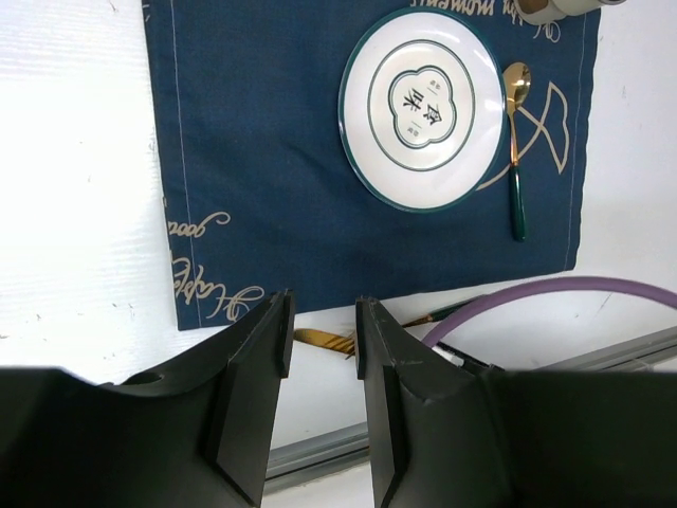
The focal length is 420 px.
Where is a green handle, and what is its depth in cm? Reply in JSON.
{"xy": [515, 193], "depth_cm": 44.8}
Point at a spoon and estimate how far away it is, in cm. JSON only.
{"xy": [518, 74], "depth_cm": 41.8}
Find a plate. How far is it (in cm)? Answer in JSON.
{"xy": [421, 95], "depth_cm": 38.6}
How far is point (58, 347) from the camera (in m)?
0.32
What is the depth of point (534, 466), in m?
0.03
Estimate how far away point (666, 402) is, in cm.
3.3
